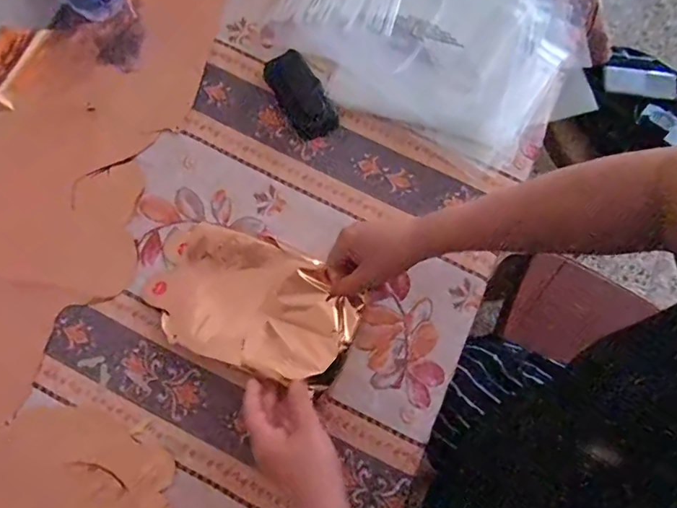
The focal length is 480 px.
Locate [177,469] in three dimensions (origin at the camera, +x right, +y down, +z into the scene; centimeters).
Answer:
(-15.8, 21.1, 47.0)

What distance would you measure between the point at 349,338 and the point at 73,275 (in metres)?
0.300

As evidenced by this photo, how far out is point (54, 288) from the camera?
1.653ft

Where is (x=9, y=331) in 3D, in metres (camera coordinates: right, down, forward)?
(-0.337, 0.080, 0.490)

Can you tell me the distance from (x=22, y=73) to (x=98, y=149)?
12.9cm

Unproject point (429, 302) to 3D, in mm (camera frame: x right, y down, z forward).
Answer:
(97, 52, 515)

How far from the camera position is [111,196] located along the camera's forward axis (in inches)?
20.76

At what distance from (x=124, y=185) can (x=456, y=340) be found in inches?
15.74

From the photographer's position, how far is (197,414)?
1.581 feet

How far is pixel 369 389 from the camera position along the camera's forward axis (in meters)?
0.497

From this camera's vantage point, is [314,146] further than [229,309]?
Yes

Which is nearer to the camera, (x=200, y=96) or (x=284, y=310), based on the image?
(x=284, y=310)

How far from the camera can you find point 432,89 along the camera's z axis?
1.817 feet

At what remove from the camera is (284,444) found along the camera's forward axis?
400mm

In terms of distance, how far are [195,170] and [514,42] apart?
15.71 inches

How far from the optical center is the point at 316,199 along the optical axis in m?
0.539

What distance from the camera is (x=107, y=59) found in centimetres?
57.0

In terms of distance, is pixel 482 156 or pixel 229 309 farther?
pixel 482 156

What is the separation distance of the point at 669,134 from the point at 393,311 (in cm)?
59.8

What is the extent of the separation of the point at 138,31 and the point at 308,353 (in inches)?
17.54

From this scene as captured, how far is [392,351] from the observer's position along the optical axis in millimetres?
504
